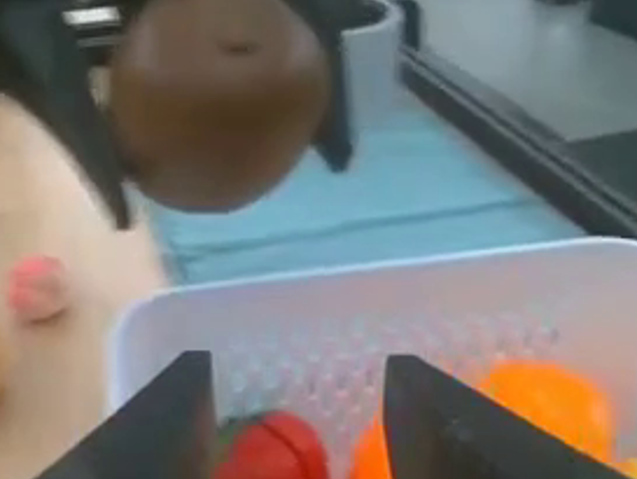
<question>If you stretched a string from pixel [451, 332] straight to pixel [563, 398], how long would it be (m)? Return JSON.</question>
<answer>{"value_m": 0.044}</answer>
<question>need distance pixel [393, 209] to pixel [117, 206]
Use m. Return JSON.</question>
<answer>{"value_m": 0.302}</answer>
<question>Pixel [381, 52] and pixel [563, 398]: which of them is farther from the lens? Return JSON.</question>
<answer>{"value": "pixel [381, 52]"}</answer>
